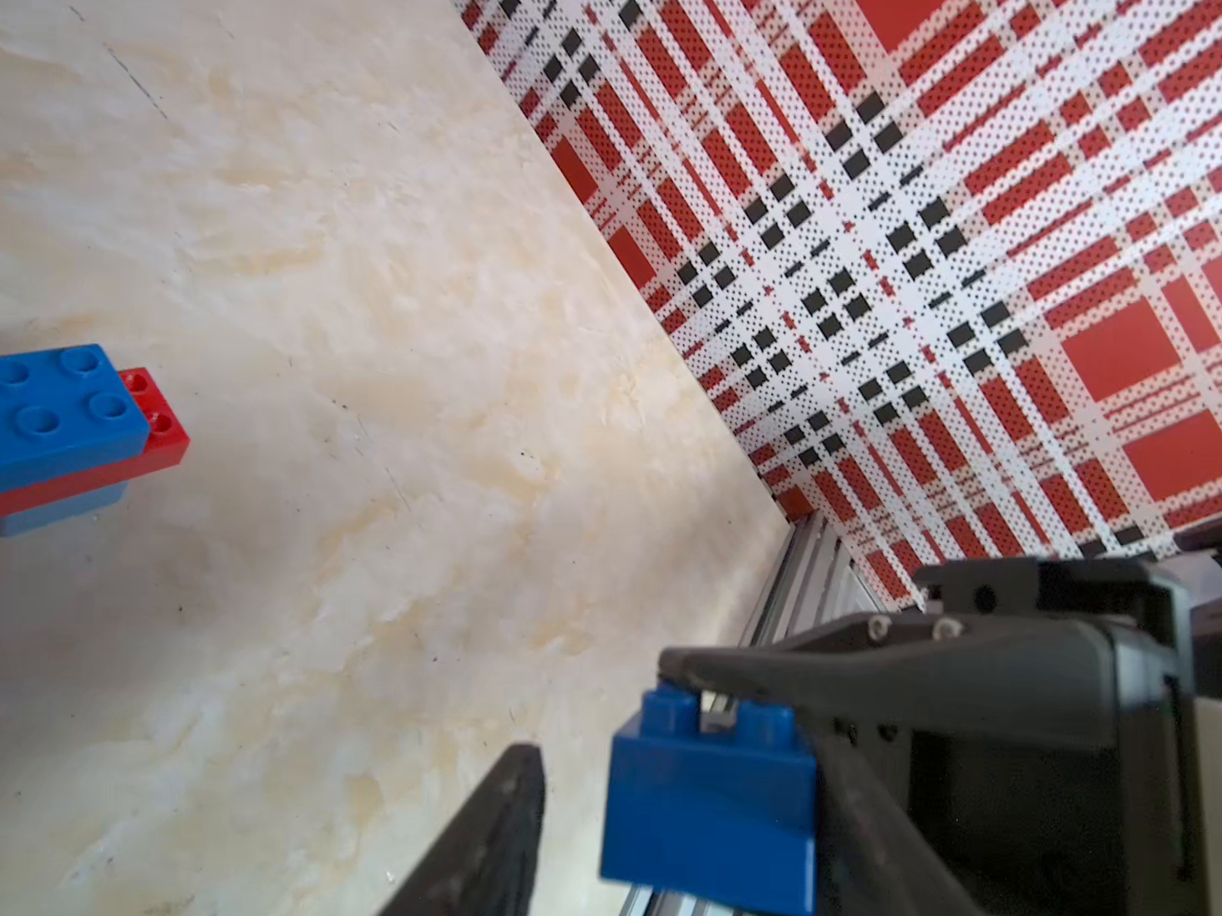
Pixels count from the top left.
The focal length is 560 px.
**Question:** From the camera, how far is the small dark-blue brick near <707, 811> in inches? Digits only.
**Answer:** 3.5

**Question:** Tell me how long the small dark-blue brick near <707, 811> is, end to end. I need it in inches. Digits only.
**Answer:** 1.3

